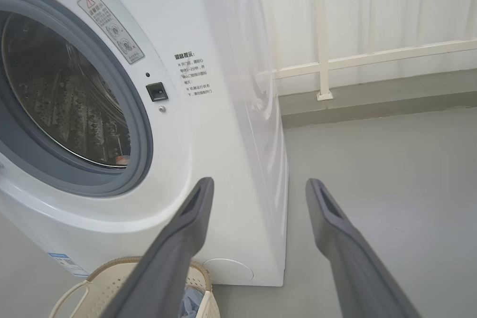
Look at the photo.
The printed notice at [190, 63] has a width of 3 cm.
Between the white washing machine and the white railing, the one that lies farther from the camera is the white railing.
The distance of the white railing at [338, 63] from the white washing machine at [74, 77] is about 102 cm.
